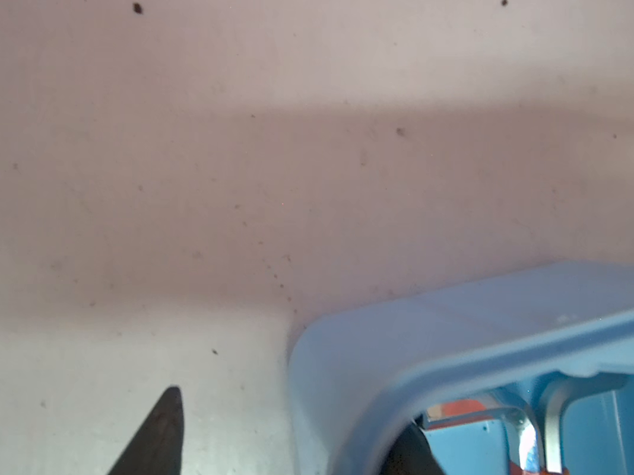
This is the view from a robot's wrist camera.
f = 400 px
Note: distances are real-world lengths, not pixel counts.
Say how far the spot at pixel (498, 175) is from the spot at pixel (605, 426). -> Looks like 10.8 cm.
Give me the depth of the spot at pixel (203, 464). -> About 14.3 cm from the camera.
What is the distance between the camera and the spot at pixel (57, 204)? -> 12.1 cm.
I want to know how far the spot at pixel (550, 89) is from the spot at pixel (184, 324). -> Close to 17.5 cm.
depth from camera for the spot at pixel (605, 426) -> Around 19.2 cm.
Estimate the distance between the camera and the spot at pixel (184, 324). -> About 13.7 cm from the camera.
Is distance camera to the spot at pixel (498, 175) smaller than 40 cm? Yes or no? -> yes
